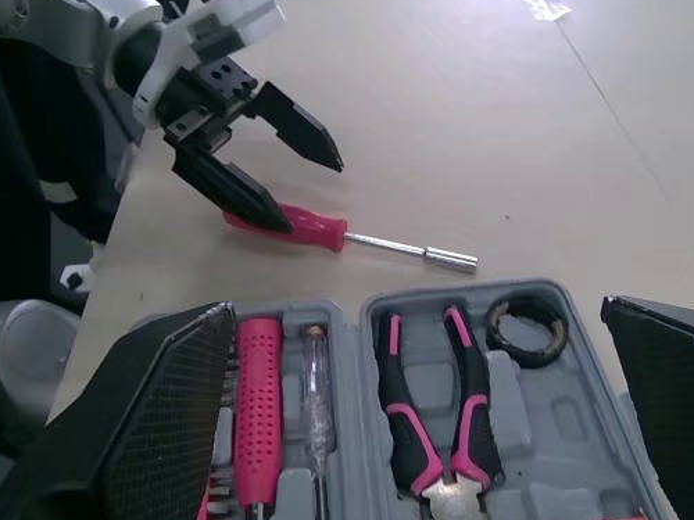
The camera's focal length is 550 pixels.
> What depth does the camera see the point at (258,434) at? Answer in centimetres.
25.6 centimetres.
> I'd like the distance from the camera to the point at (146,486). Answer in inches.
2.5 inches.
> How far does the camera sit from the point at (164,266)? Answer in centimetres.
37.9 centimetres.
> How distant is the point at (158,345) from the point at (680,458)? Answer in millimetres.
75 millimetres.
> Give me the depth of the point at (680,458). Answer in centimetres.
7.5 centimetres.
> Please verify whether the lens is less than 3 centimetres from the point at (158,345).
No.
